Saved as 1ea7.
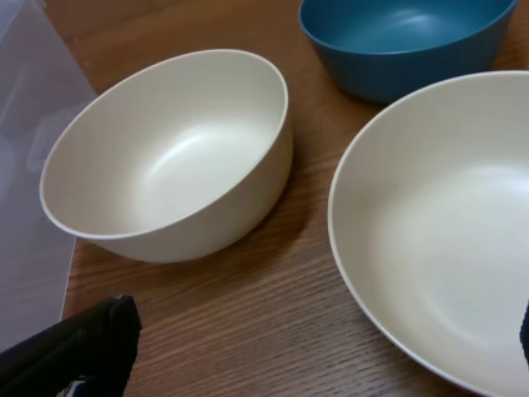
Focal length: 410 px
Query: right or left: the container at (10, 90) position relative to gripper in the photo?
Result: left
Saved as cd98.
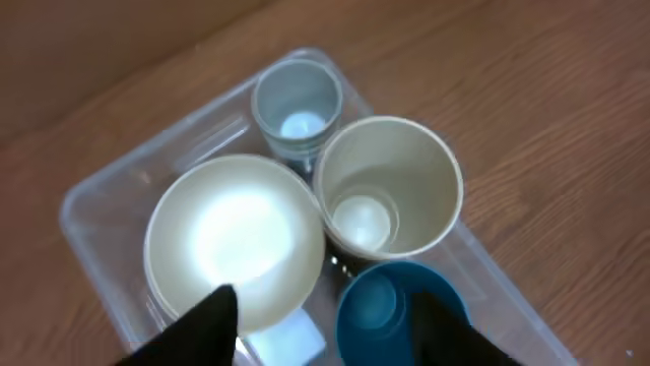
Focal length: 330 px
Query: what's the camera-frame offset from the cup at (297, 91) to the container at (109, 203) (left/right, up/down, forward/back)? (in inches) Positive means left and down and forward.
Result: (+7.1, +4.2, +0.1)
